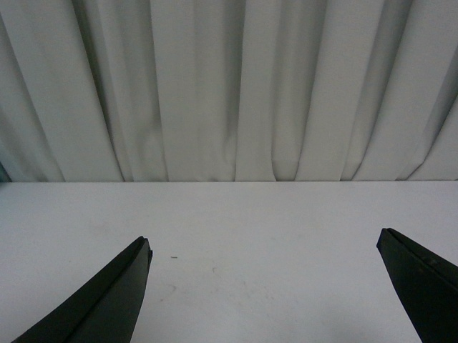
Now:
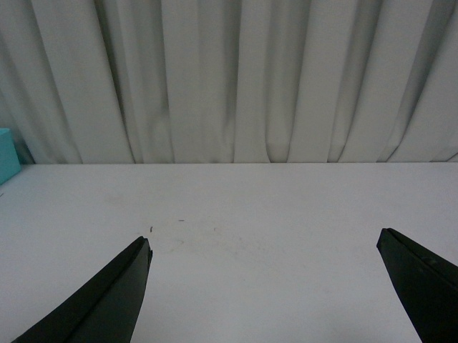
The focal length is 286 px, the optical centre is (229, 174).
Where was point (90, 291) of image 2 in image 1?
on the gripper
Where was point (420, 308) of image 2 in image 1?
on the gripper
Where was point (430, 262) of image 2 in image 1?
on the gripper
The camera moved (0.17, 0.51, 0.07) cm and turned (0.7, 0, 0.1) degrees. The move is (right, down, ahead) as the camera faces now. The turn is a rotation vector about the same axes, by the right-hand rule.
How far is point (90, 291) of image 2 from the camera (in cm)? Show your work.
In image 1: it moves with the camera, so can't triangulate
Depth ≈ 7.2 cm
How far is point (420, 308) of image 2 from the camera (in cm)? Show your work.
In image 1: it moves with the camera, so can't triangulate
Depth ≈ 8.2 cm
